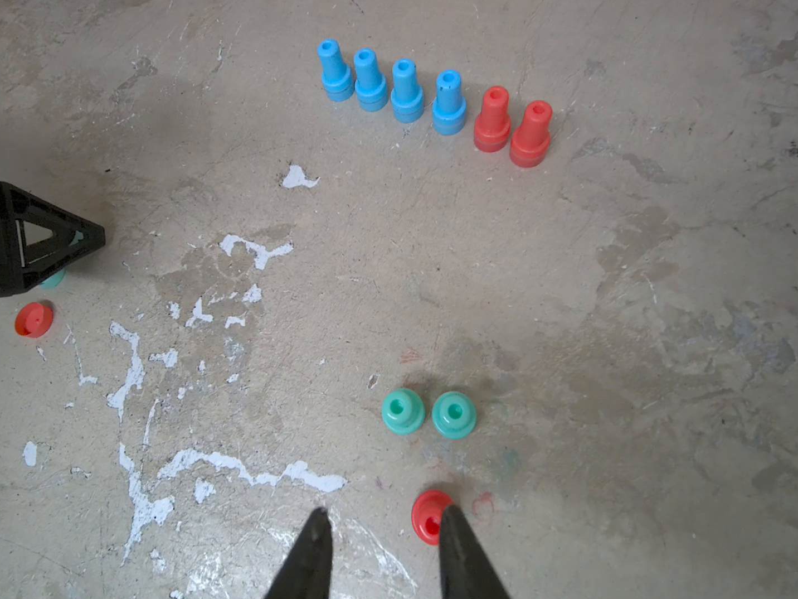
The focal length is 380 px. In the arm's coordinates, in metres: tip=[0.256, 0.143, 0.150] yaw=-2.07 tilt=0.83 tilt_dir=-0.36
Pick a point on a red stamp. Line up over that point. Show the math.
Red stamp: at (424, 514)
Where the gripper would land: (418, 494)
Gap right in the picture ~ 0.004 m
Gap up in the picture ~ -0.007 m
Picture right, in the arm's axes = (cos(yaw), sin(yaw)) = (cos(-2.07), sin(-2.07)) = (-0.479, -0.878)
Picture up, in the arm's axes = (-sin(yaw), cos(yaw)) = (0.878, -0.479)
Move = gap right * picture right + gap up * picture up = 0.004 * (-0.479, -0.878) + (-0.007) * (0.878, -0.479) = (-0.008, 0.000) m
New position = tip + move = (0.256, 0.143) + (-0.008, 0.000) = (0.248, 0.143) m
Length of the move = sqrt((-0.008)**2 + 0.000**2) = 0.008 m
Lined up before moving (within 0.02 m)? 0.008 < 0.02, so yes
